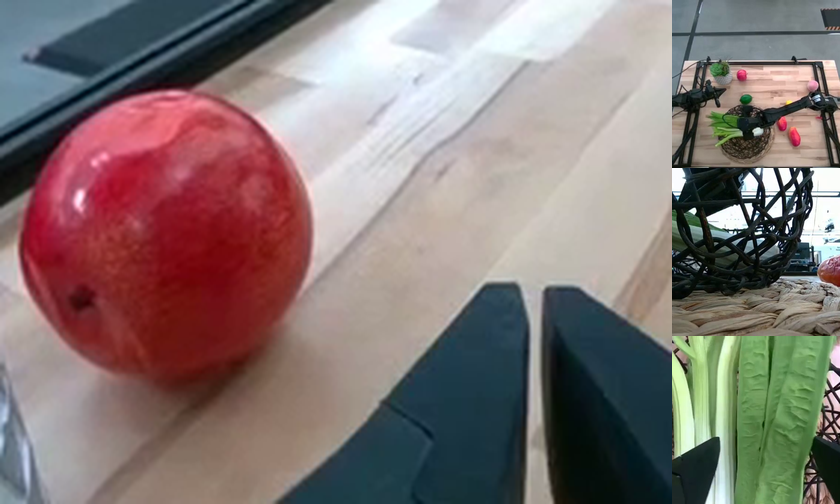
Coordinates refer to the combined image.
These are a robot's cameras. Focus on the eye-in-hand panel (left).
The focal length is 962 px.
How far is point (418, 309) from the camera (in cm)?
30.8
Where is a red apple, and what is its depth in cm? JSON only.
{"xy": [167, 232], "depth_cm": 25.0}
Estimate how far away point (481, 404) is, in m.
0.076
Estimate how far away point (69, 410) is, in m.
0.275
